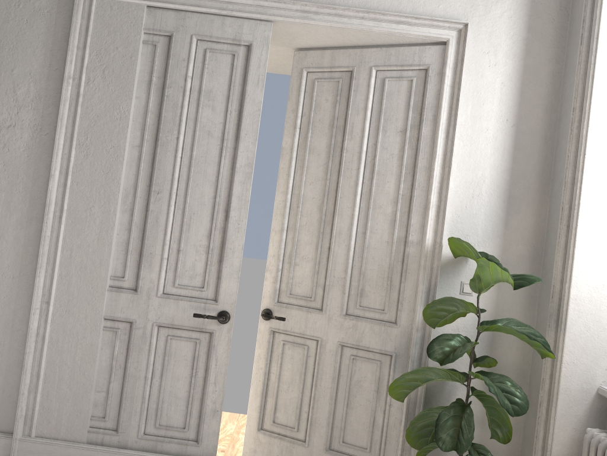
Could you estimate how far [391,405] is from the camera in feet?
10.4

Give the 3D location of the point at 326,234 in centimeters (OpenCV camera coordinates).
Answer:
(15, 1, 345)

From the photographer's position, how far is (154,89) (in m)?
3.25

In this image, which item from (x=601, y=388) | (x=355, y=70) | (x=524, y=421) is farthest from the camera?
(x=355, y=70)

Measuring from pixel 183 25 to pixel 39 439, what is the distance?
2.65 m

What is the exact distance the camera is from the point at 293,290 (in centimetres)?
351

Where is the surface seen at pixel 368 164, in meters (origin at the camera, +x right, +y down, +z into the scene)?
(0.42, -0.43, 3.37)

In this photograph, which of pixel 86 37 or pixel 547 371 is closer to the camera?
pixel 547 371

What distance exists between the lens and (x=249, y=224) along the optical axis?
44.8 metres

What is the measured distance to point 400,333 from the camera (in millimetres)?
3182

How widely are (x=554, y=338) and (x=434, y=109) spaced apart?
148 centimetres

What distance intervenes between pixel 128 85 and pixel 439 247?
6.96 ft

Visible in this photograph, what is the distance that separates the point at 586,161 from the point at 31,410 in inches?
137

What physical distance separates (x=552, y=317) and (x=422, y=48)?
1762mm

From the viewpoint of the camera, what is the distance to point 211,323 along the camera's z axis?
318 centimetres

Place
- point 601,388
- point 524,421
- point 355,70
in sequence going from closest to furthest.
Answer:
point 601,388, point 524,421, point 355,70

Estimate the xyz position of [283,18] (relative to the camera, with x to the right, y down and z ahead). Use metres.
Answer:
(-0.12, -1.30, 3.20)

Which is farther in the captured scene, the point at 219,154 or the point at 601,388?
the point at 219,154

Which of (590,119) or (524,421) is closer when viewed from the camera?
(590,119)

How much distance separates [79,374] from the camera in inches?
125

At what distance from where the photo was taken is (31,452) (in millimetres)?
3124

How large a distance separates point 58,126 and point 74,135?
0.32ft

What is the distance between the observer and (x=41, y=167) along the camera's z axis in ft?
10.5
